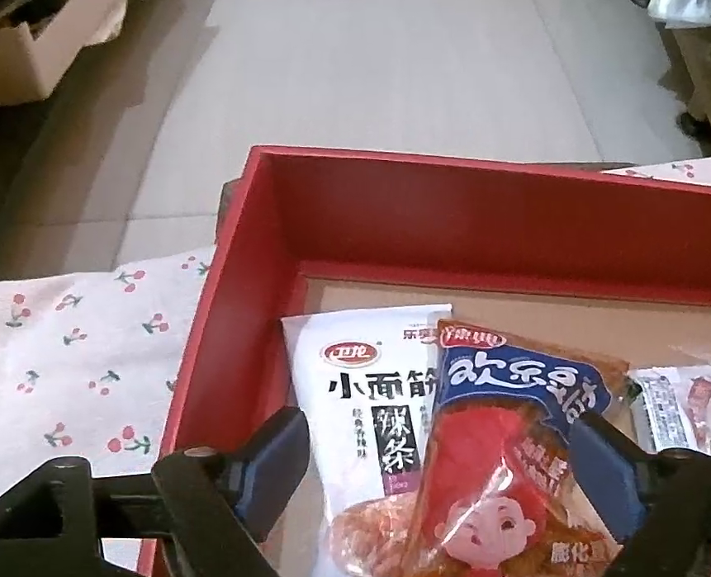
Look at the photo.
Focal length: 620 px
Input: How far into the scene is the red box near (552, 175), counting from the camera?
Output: About 23.1 centimeters from the camera.
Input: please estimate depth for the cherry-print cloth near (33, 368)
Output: It's roughly 25.8 centimeters from the lens.
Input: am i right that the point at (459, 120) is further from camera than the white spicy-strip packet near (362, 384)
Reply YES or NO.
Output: YES
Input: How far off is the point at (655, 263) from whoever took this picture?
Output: Close to 26.0 centimeters.
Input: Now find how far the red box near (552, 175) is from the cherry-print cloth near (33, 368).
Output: Looks like 24.3 centimeters.
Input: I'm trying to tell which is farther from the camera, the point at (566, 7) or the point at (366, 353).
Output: the point at (566, 7)
